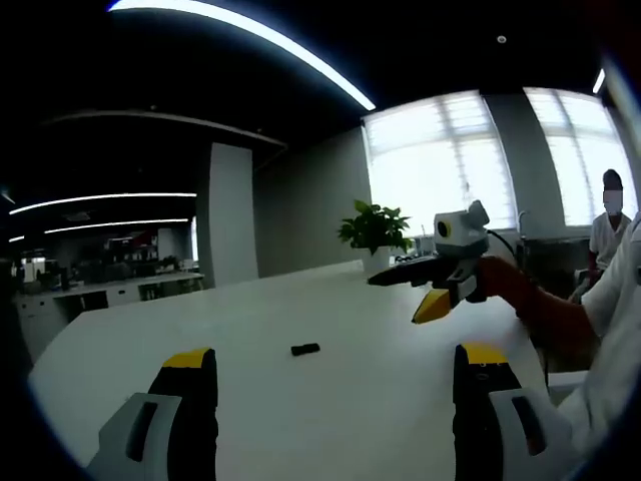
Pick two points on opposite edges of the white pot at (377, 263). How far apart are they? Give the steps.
Actual span ≈ 12.6 cm
Opposite edges: (363, 263), (389, 260)
Span in pixels = √((389 - 363)² + (263 - 260)²) = 26 px
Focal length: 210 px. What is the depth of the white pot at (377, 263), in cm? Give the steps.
Distance from the camera = focal length · actual span / span in pixels = 210 · 12.6 / 26 = 101.8 cm
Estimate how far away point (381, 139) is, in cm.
240.4
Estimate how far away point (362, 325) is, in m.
0.375
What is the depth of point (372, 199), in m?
2.490
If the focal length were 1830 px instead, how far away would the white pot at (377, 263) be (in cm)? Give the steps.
Distance from the camera = focal length · actual span / span in pixels = 1830 · 12.6 / 26 = 886.8 cm
